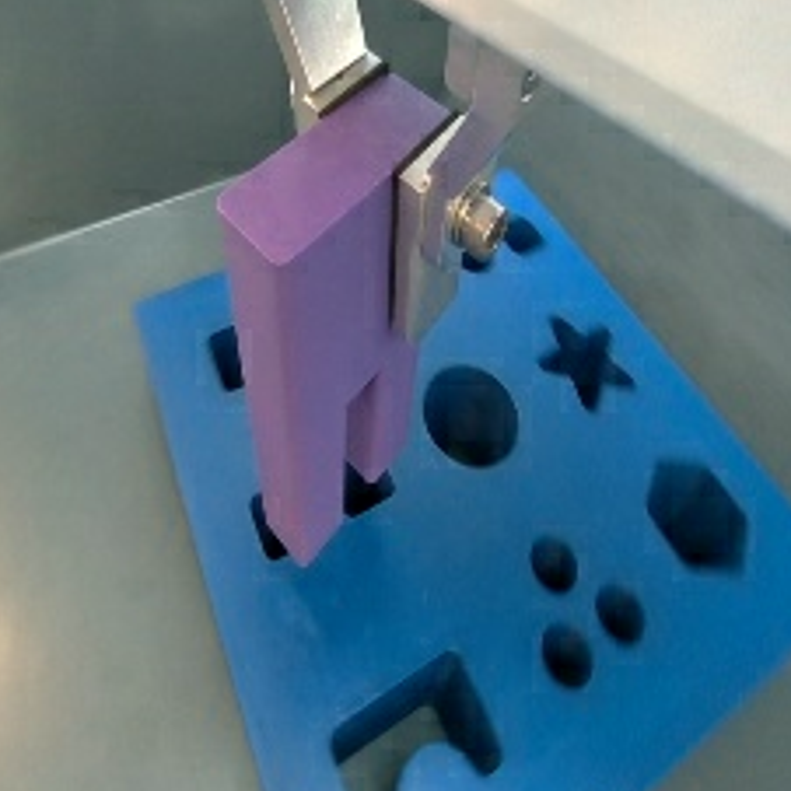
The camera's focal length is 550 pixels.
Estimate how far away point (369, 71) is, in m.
0.13
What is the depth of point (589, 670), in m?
0.19
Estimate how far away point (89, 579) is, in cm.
24.6
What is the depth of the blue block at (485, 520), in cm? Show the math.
Physical span ≈ 23.2 cm
Edges: (210, 599), (741, 447)
Apparent span = √((741 - 210)² + (599 - 447)²) = 552 px
Distance from the camera = focal length × physical span / apparent span = 550 × 23.2 / 552 = 23.1 cm
